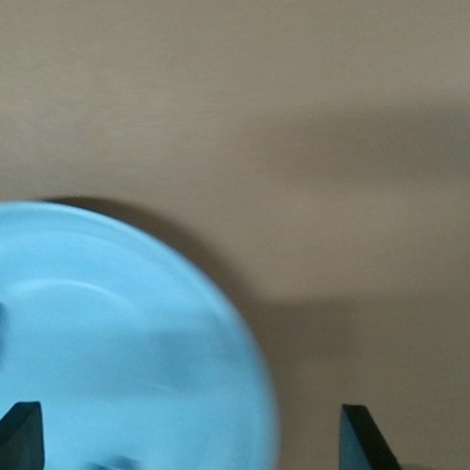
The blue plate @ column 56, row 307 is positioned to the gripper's left.
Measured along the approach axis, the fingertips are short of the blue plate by 3 inches.
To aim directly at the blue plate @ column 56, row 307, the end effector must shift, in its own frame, up.
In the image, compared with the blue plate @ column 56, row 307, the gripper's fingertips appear lower.
